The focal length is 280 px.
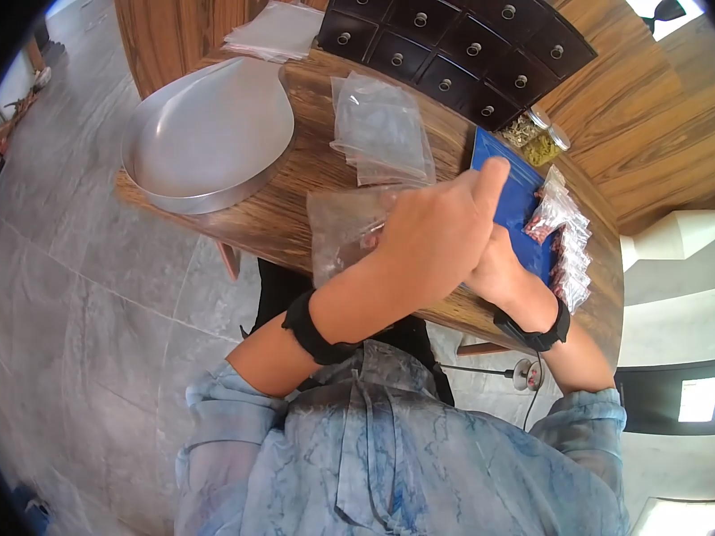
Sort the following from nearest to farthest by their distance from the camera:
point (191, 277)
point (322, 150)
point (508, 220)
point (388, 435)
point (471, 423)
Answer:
point (388, 435)
point (471, 423)
point (322, 150)
point (508, 220)
point (191, 277)

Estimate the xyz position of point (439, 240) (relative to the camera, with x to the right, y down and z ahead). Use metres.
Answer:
(0.053, -0.018, 0.175)

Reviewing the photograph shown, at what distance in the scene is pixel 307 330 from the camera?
0.209m

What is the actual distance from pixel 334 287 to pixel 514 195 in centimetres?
42.5

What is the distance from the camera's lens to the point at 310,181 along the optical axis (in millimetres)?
337

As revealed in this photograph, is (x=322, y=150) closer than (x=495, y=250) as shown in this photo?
No

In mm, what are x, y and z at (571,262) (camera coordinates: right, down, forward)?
(384, -14, 385)

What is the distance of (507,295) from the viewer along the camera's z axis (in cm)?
24.9

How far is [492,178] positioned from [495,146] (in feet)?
1.174

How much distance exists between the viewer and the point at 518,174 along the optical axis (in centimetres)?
44.5

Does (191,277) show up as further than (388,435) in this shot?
Yes

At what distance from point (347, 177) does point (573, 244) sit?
1.370ft

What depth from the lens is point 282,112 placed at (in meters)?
0.296

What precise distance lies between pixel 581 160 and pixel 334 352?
37.84 inches

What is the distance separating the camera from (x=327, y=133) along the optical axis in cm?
35.6

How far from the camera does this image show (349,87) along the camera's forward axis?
14.47 inches

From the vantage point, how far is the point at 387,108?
392mm

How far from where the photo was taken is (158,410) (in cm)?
74.0

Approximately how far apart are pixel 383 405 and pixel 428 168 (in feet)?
1.057

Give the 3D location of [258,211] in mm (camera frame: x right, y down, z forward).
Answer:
(-119, -69, 313)

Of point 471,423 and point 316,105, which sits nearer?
point 471,423

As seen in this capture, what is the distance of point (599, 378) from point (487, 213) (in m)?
0.283

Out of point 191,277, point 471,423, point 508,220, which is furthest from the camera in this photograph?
point 191,277
